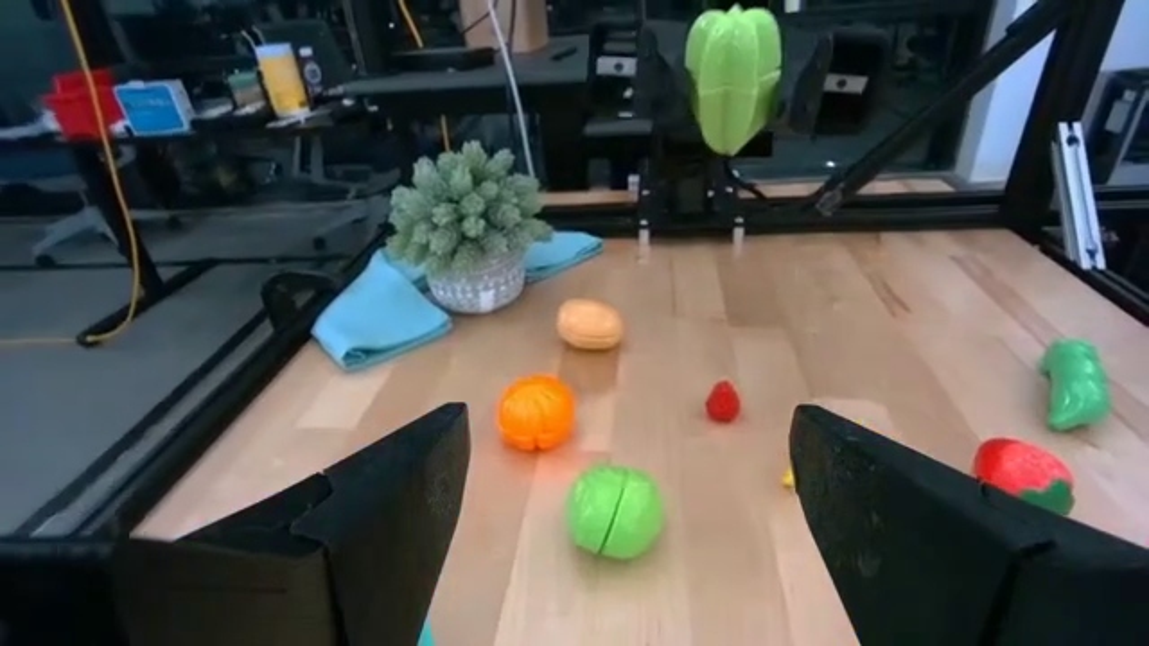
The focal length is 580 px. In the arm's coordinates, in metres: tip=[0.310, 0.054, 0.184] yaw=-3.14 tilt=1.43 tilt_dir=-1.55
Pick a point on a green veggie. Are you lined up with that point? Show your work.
Green veggie: pixel (1070, 361)
Spot straight below the gripper: below the image
Error right in the image ≈ 0.301 m
Error up in the image ≈ 0.240 m
Image right, in the arm's axes = (cos(yaw), sin(yaw)) = (cos(-3.14), sin(-3.14)) = (-1.000, -0.002)
Image up, in the arm's axes = (-sin(yaw), cos(yaw)) = (0.002, -1.000)
Move = error right × image right + error up × image up = 0.301 × (-1.000, -0.002) + 0.240 × (0.002, -1.000) = (-0.301, -0.241) m
New position = tip + move = (0.310, 0.054) + (-0.301, -0.241) = (0.009, -0.187) m
Length of the move = √((-0.301)² + (-0.241)²) = 0.386 m
Lined up (within 0.02 m)? 0.386 ≥ 0.02, so no
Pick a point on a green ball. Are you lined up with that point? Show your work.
Green ball: pixel (616, 499)
Spot straight below the gripper: below the image
Error right in the image ≈ -0.005 m
Error up in the image ≈ 0.131 m
Image right, in the arm's axes = (cos(yaw), sin(yaw)) = (cos(-3.14), sin(-3.14)) = (-1.000, -0.002)
Image up, in the arm's axes = (-sin(yaw), cos(yaw)) = (0.002, -1.000)
Move = error right × image right + error up × image up = -0.005 × (-1.000, -0.002) + 0.131 × (0.002, -1.000) = (0.005, -0.131) m
New position = tip + move = (0.310, 0.054) + (0.005, -0.131) = (0.315, -0.077) m
Length of the move = √(0.005² + (-0.131)²) = 0.131 m
Lined up (within 0.02 m)? 0.131 ≥ 0.02, so no
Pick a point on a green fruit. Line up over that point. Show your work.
Green fruit: pixel (736, 36)
Spot straight below the gripper: below the image
Error right in the image ≈ 0.073 m
Error up in the image ≈ 0.247 m
Image right, in the arm's axes = (cos(yaw), sin(yaw)) = (cos(-3.14), sin(-3.14)) = (-1.000, -0.002)
Image up, in the arm's axes = (-sin(yaw), cos(yaw)) = (0.002, -1.000)
Move = error right × image right + error up × image up = 0.073 × (-1.000, -0.002) + 0.247 × (0.002, -1.000) = (-0.073, -0.247) m
New position = tip + move = (0.310, 0.054) + (-0.073, -0.247) = (0.237, -0.193) m
Length of the move = √((-0.073)² + (-0.247)²) = 0.258 m
Lined up before moving (within 0.02 m)? 0.258 ≥ 0.02, so no
